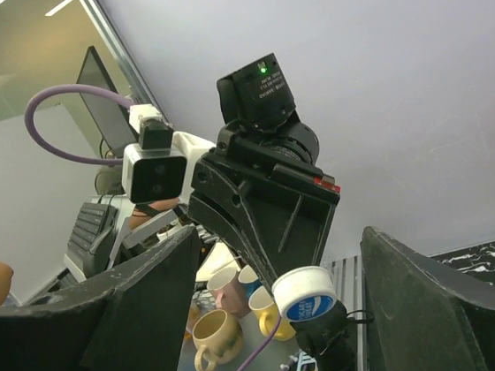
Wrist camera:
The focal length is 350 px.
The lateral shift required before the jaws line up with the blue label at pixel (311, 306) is 1.7 cm to the right.
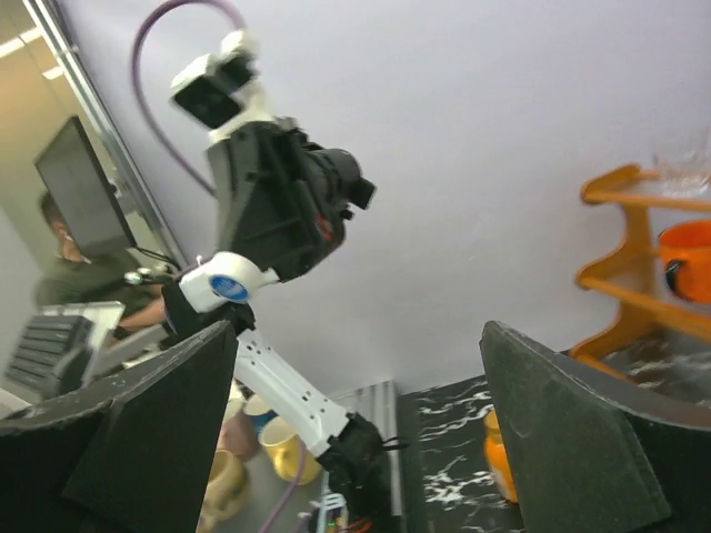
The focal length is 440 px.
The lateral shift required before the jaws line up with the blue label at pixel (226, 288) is 7.6 cm to the left.
